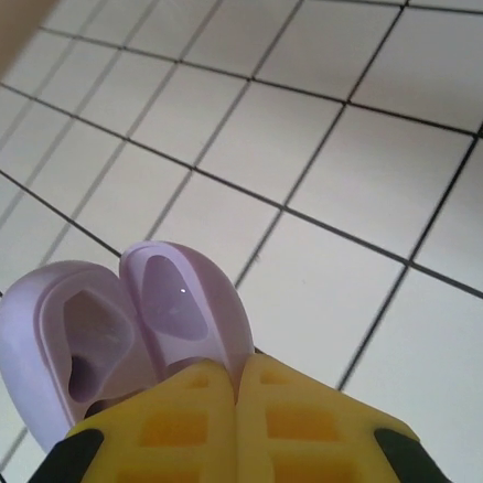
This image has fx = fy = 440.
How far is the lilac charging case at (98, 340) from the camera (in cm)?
8.7
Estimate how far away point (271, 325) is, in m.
0.302
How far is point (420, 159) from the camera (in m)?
0.302
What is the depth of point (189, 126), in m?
0.415
